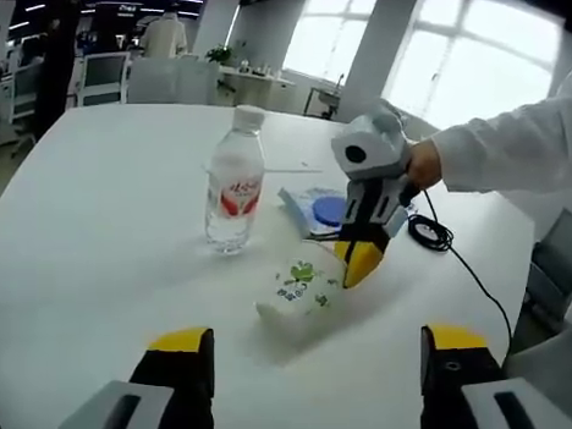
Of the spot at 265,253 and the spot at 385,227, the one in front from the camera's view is the spot at 385,227.
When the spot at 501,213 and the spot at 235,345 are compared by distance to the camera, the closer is the spot at 235,345.
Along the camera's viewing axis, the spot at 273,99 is 329.8 centimetres out.
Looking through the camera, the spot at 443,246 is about 46.5 centimetres away.
